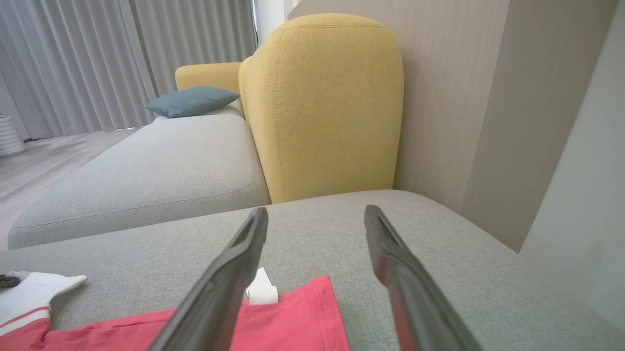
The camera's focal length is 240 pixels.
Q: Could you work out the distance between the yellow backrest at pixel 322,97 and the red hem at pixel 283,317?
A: 0.387 meters
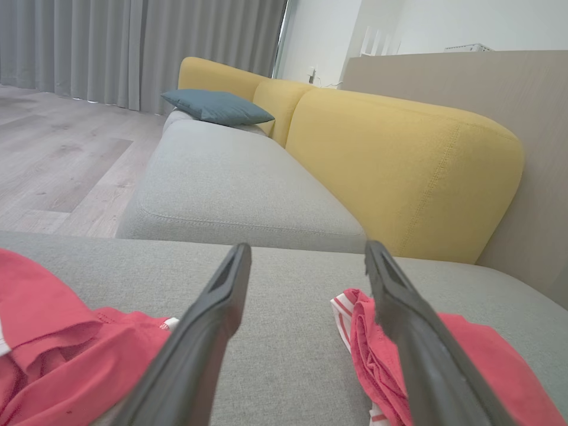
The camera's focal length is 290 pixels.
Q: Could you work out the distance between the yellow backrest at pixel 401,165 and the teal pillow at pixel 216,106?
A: 1.192 meters
